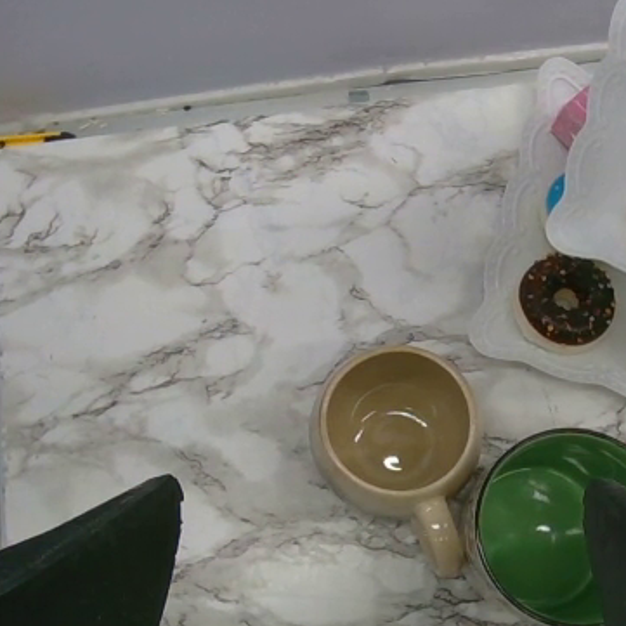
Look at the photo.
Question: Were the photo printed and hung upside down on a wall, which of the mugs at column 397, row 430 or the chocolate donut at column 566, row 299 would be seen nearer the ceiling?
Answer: the mugs

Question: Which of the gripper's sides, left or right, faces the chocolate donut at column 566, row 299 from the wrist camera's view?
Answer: right

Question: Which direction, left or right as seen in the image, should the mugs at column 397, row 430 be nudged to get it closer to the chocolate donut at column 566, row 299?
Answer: right

